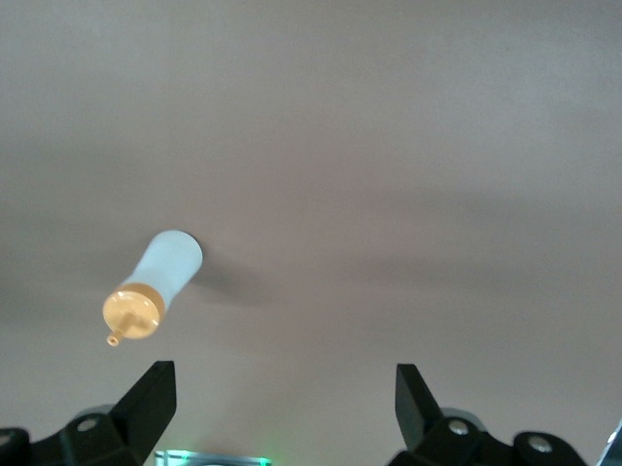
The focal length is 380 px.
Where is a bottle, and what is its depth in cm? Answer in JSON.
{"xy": [134, 310], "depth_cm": 35.5}
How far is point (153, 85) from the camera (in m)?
0.433
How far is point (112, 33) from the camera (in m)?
0.415
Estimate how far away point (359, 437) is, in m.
0.624
